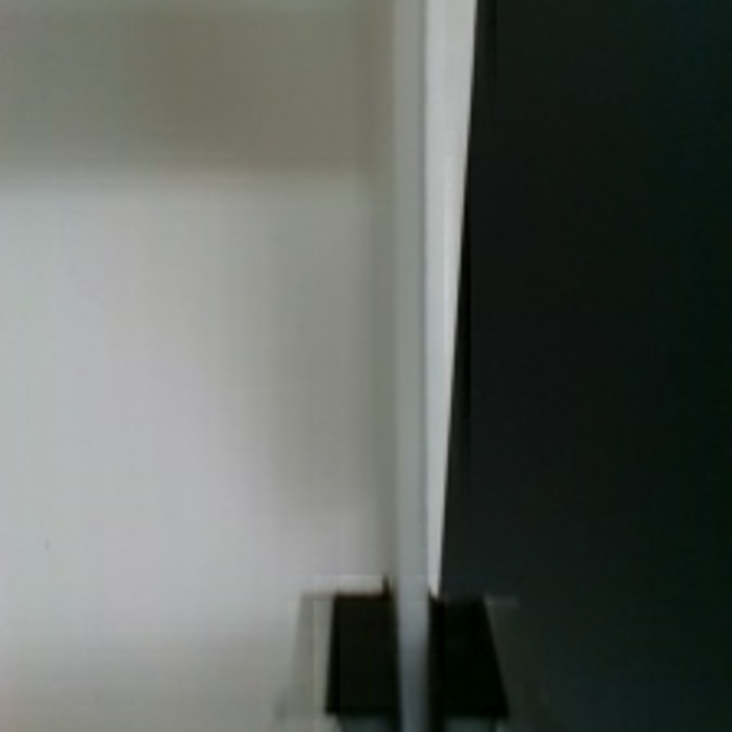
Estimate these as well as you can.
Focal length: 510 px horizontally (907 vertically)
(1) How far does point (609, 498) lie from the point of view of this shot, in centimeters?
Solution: 20.5 centimeters.
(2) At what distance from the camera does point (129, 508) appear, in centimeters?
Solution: 14.6 centimeters.
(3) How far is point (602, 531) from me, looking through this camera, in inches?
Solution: 8.1 inches.
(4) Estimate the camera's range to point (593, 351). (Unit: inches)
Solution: 7.8 inches.
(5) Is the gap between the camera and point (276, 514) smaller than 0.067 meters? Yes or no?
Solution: No.
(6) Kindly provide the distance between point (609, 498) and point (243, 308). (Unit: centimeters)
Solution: 14.9 centimeters.
